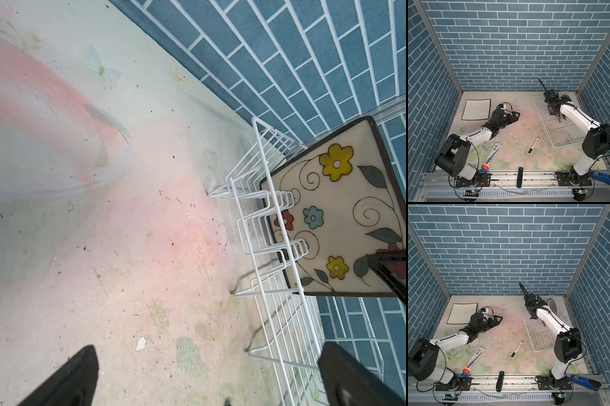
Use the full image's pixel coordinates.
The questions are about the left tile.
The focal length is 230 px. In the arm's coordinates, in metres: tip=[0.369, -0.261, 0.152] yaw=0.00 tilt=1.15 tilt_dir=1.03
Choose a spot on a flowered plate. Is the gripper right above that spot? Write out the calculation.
Flowered plate: at (346, 217)
Spot straight below the gripper: (67, 347)
Offset right in the image ~ 0.288 m
Offset up in the image ~ 0.153 m
Image right, in the arm's axes = (cos(yaw), sin(yaw)) = (cos(0.00), sin(0.00)) = (1.000, 0.000)
Image up, in the arm's axes = (-sin(yaw), cos(yaw)) = (0.000, 1.000)
Move = offset right * image right + offset up * image up = 0.288 * (1.000, 0.000) + 0.153 * (0.000, 1.000) = (0.288, 0.153) m
Target = tip + move = (0.369, -0.261) + (0.288, 0.153) = (0.657, -0.108) m
Distance to move = sqrt(0.288**2 + 0.153**2) = 0.326 m
Lined up (within 0.02 m)? 0.326 >= 0.02, so no
